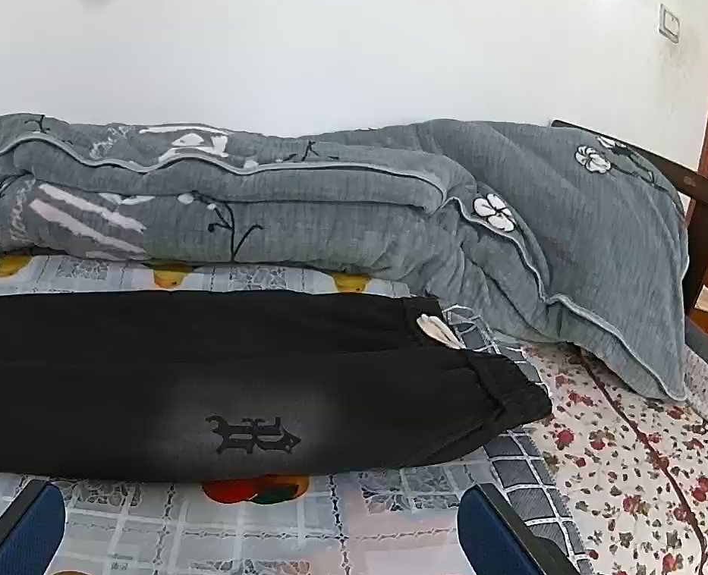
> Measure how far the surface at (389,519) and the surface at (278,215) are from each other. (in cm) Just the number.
39.9
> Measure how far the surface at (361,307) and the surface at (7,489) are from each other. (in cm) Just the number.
43.3
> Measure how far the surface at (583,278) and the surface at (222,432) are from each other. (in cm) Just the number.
48.0
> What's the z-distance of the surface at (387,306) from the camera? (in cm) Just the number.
58.0
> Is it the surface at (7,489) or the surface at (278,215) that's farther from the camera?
surface at (278,215)
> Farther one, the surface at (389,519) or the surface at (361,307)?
surface at (361,307)
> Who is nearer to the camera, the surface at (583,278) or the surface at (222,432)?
surface at (222,432)
